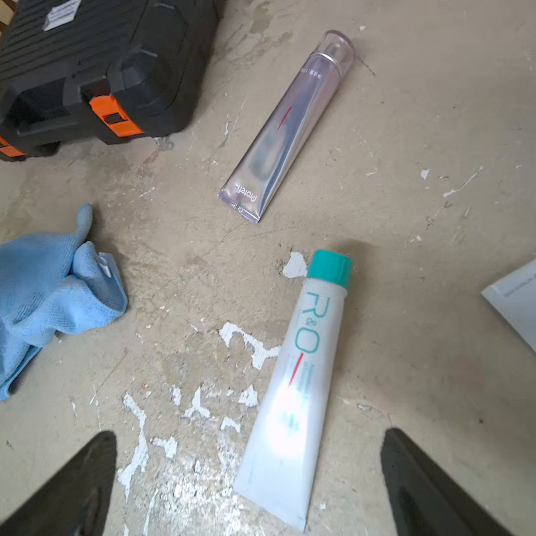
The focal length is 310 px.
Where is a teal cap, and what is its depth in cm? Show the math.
Pixel: (329, 265)
Endpoints: (311, 262), (351, 273)
Apparent size = sqrt((351 - 311)^2 + (273 - 262)^2) = 41 px
True size: about 2.7 cm
Distance = focal length * true size / apparent size = 310 * 2.7 / 41 = 20.4 cm
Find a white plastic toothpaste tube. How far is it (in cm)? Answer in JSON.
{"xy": [278, 466], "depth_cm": 19.4}
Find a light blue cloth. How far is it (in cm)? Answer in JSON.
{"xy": [55, 288], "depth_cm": 29.1}
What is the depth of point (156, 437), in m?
0.245
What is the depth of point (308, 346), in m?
0.194
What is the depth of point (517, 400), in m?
0.166
